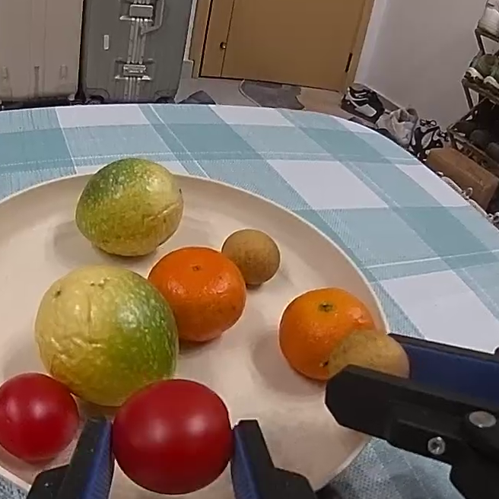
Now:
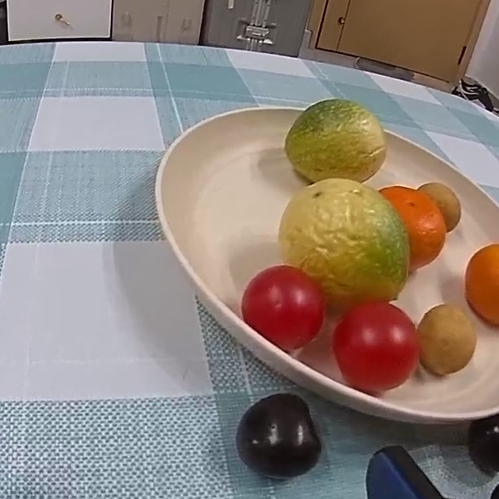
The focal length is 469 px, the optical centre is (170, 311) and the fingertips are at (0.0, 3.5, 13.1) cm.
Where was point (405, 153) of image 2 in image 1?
[225, 197]
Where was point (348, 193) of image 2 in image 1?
[89, 288]
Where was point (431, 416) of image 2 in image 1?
out of view
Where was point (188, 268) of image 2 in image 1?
out of view
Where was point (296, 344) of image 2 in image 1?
[44, 457]
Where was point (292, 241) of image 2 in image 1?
[40, 346]
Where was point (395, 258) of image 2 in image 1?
[146, 354]
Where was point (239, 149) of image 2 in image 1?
[32, 229]
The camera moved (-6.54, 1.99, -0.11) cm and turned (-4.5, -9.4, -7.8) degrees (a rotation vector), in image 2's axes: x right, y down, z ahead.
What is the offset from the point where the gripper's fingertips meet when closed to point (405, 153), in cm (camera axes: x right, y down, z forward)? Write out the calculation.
In image 1: (225, 197)
Lens distortion: too large to triangulate
Depth ≈ 26.3 cm
Right of the camera ≈ 15.2 cm
Down from the camera ≈ -10.2 cm
From the fingertips = (right, down, depth) - fingertips = (15.2, -10.2, 26.3) - (0.0, 3.5, 13.1) = (15.2, -13.7, 13.2) cm
Between the fingers? no
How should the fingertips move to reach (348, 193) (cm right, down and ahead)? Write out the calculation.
In image 1: (89, 288)
Lens distortion: too large to triangulate
Depth ≈ 16.5 cm
Right of the camera ≈ 6.7 cm
Down from the camera ≈ -4.5 cm
From the fingertips = (right, down, depth) - fingertips = (6.7, -4.5, 16.5) - (0.0, 3.5, 13.1) = (6.7, -8.0, 3.4) cm
Between the fingers? no
